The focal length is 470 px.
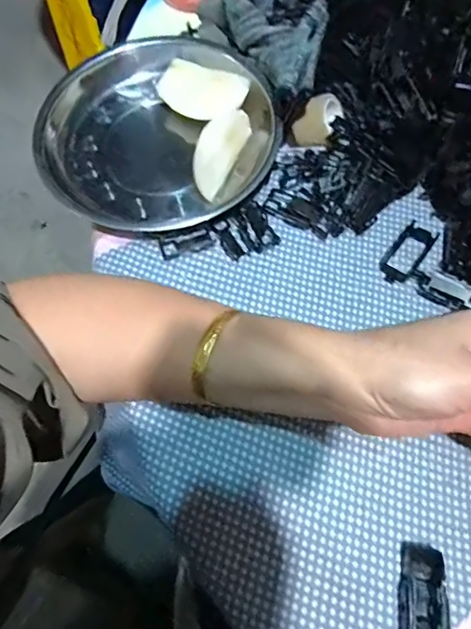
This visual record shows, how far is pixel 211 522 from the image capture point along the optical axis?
0.887ft

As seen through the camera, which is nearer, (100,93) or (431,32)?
(431,32)

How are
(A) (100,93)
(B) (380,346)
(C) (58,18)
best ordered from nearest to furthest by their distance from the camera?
(B) (380,346)
(A) (100,93)
(C) (58,18)

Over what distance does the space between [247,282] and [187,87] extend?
165mm

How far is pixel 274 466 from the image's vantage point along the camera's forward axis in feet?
0.927

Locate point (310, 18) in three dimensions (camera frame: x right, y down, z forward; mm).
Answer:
(53, -212, 337)

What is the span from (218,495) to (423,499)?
0.121m

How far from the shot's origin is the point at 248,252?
0.342m

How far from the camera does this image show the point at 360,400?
0.697 ft

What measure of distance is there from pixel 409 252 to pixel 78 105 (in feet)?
0.932

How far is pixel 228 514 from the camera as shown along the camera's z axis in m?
0.272

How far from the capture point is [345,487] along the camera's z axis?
0.280 metres

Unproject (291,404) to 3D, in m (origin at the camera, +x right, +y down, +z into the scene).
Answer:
(0.029, 0.046, 0.240)

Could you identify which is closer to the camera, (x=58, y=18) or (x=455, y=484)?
(x=455, y=484)

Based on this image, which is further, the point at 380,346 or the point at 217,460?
the point at 217,460

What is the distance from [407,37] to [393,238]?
14.5 centimetres

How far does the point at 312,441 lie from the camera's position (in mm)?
289

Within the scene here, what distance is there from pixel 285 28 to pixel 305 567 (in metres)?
0.377

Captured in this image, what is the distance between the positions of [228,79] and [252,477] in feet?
0.962

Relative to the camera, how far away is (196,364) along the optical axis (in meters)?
0.243

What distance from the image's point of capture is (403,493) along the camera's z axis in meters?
0.280

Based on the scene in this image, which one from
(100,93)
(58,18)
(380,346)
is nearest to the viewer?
(380,346)

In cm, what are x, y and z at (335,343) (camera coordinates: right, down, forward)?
(4.6, 1.3, 21.6)
